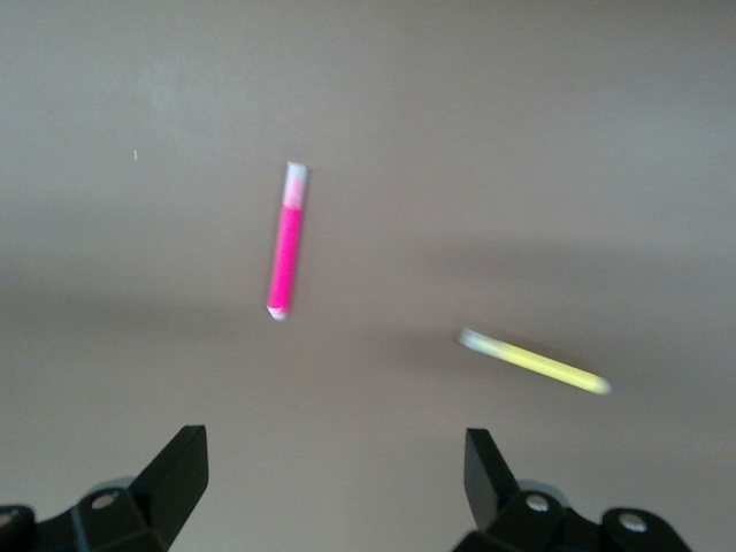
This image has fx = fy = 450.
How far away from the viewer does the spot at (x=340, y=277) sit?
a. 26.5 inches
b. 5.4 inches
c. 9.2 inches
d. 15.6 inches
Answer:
d.
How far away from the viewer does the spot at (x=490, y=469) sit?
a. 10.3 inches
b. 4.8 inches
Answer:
b.
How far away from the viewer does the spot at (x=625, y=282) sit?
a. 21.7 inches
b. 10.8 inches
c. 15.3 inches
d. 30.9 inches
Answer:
c.
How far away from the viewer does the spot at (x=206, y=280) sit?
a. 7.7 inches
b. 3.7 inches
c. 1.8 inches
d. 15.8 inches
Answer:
d.
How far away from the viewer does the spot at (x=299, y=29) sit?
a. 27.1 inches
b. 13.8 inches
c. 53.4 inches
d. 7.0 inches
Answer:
b.
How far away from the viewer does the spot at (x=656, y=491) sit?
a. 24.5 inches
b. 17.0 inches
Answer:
b.
